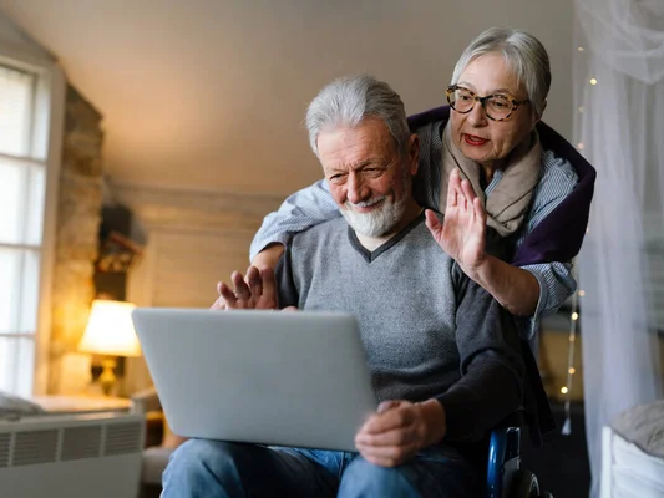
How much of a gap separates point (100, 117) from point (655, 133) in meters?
3.15

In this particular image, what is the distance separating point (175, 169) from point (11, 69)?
4.69 feet

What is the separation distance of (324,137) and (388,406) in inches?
24.4

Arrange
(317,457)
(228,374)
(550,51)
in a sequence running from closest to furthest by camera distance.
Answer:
(228,374) → (317,457) → (550,51)

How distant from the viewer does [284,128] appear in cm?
530

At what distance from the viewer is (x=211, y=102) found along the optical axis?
5.02 m

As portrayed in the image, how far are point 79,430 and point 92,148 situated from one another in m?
1.94

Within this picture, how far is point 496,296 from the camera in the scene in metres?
1.51

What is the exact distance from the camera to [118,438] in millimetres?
3643

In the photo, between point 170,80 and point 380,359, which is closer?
point 380,359

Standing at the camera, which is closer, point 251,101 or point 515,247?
point 515,247

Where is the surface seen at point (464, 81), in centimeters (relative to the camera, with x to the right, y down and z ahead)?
(28, -35, 177)

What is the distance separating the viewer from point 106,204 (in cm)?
569

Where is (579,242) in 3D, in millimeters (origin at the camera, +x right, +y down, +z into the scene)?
(487, -13, 1670)

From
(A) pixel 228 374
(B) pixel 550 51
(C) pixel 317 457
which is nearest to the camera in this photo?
(A) pixel 228 374

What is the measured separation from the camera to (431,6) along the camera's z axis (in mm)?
4301

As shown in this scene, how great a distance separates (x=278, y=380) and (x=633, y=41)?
7.18ft

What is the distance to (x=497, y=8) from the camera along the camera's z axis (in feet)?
13.7

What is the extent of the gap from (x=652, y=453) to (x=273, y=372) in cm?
225

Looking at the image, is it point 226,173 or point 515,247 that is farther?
point 226,173

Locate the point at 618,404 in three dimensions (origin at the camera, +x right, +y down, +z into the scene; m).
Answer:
(1.14, 0.62, 3.38)

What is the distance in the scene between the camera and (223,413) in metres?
1.35

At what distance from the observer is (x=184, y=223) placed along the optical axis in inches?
233
